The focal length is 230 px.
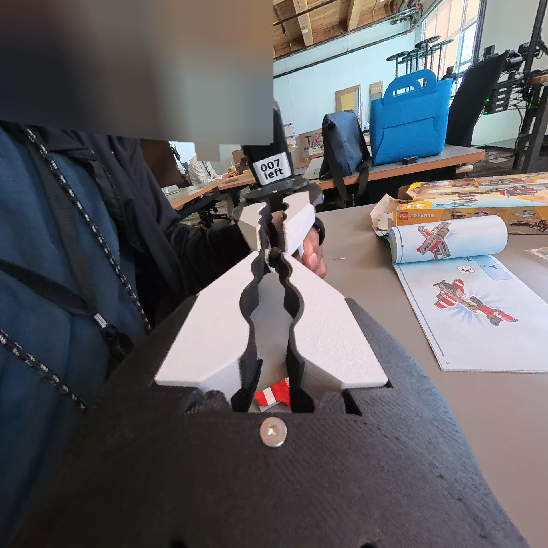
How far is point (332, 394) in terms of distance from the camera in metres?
0.061

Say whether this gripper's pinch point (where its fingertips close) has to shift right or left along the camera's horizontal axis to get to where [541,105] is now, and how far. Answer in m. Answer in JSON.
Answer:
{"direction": "right", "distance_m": 2.046}

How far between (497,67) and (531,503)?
1.539 meters

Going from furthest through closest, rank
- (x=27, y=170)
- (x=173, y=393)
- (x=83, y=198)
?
(x=83, y=198) → (x=27, y=170) → (x=173, y=393)

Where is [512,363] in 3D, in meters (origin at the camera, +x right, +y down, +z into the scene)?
(0.209, 0.079, 0.202)

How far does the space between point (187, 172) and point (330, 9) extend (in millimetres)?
5206

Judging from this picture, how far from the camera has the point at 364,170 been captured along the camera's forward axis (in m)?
1.034

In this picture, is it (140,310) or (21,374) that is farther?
(140,310)

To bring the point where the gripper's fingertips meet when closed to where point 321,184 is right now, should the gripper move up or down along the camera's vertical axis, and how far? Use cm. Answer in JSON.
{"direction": "up", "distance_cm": 40.5}

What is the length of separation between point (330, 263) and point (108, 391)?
390 millimetres

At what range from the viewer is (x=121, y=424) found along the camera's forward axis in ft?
0.179

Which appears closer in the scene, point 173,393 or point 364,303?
point 173,393

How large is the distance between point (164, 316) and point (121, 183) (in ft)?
0.652

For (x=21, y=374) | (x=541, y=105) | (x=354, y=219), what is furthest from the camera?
(x=541, y=105)

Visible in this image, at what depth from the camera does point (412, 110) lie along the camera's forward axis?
3.153 feet

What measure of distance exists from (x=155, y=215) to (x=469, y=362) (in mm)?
455

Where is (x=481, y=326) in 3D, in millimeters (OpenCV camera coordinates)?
(215, 55, 238)

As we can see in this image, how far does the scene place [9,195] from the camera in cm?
20.2

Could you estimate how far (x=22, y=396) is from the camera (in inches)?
7.24

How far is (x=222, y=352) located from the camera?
0.072 meters

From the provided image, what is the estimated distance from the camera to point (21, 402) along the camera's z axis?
0.601 ft

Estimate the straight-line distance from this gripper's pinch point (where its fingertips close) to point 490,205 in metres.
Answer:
0.425

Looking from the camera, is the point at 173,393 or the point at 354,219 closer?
the point at 173,393

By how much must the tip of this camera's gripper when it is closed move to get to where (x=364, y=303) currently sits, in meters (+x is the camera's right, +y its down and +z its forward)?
(0.123, 0.054, 0.158)

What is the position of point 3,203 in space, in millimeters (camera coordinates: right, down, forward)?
(-233, -60, 198)

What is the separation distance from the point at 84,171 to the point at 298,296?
0.332 metres

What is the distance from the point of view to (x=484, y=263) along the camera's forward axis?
318mm
